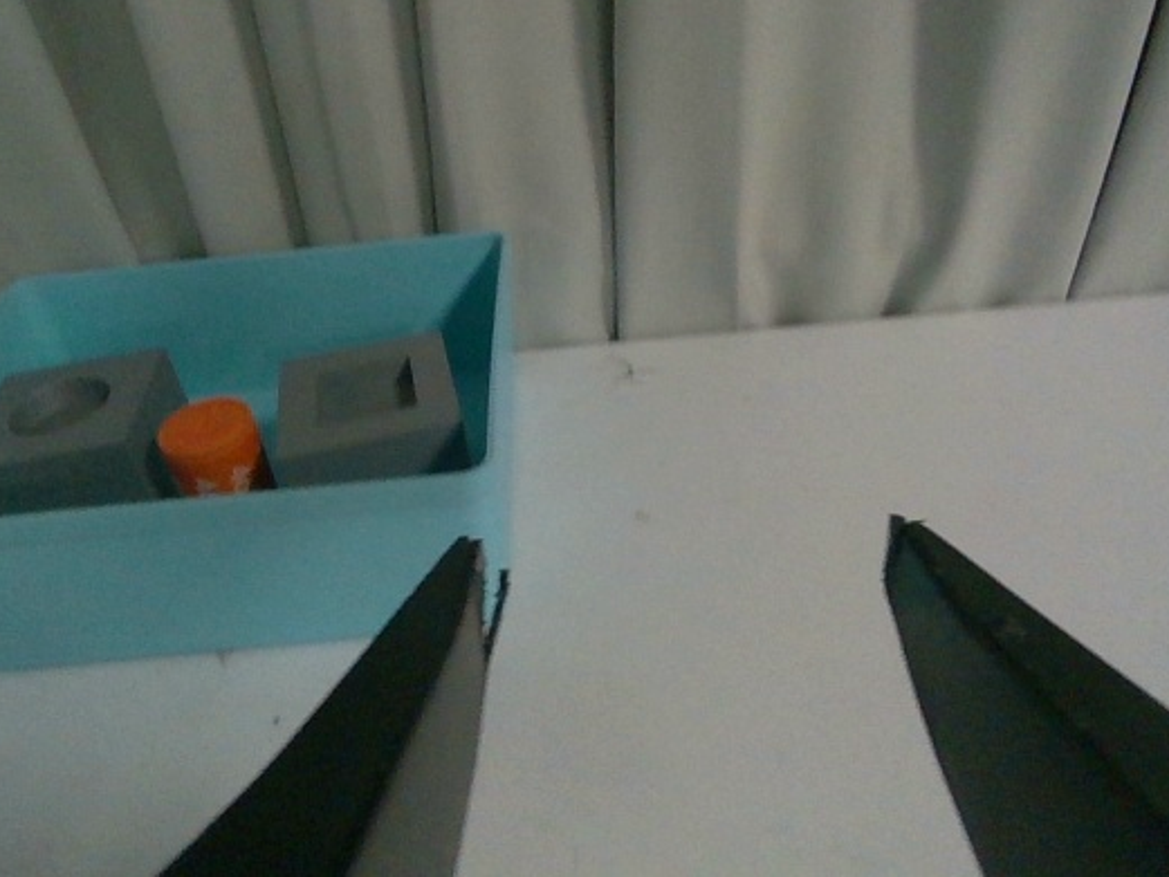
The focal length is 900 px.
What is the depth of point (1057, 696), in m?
0.071
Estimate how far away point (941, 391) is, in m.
0.566
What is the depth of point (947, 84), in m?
0.538
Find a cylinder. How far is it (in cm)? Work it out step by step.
Pixel: (214, 447)
Endpoints: (160, 449), (261, 442)
Apparent span = √((261 - 160)² + (449 - 442)²) = 101 px
Physical span ≈ 4.7 cm
Distance from the camera = focal length · physical span / apparent span = 900 · 4.7 / 101 = 41.9 cm
